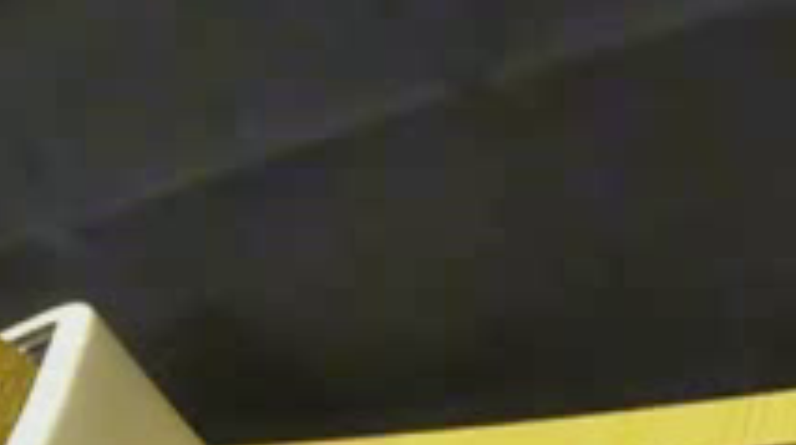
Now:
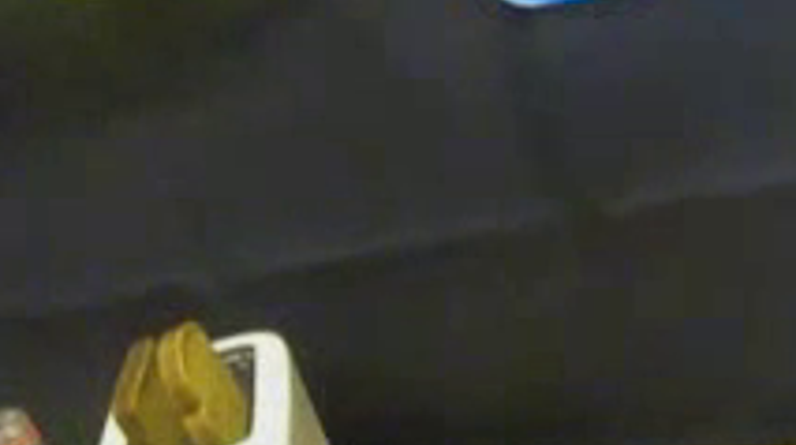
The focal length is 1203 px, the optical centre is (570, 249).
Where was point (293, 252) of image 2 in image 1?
[137, 185]
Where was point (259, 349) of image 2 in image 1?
[60, 331]
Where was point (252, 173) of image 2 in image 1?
[71, 100]
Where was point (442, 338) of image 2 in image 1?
[338, 273]
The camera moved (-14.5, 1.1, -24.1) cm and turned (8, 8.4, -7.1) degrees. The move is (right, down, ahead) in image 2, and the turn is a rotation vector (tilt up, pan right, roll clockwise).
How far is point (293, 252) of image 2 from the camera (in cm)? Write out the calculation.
Same point in image 1: (137, 185)
Lens distortion: too large to triangulate
Depth ≈ 88.4 cm
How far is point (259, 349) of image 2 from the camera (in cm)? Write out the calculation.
Same point in image 1: (60, 331)
Lens distortion: too large to triangulate
Depth ≈ 77.1 cm
